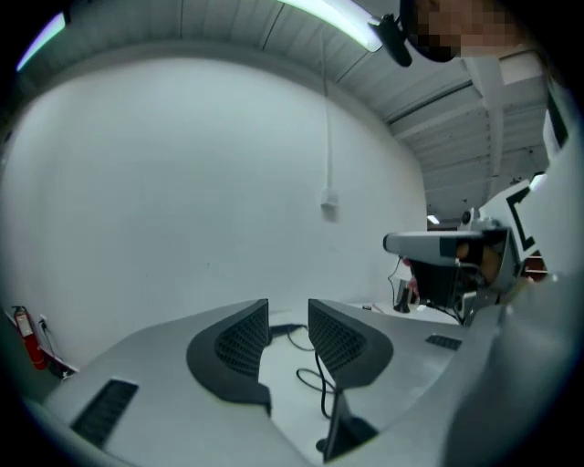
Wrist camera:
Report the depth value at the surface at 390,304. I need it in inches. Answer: 26.4 inches.
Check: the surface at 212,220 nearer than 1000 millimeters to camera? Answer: Yes.
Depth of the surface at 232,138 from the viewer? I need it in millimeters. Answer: 501 millimeters.
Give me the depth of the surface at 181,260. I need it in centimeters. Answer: 42.4 centimeters.
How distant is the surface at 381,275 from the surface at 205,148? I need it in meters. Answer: 1.318 meters.
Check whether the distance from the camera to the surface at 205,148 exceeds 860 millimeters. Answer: No.
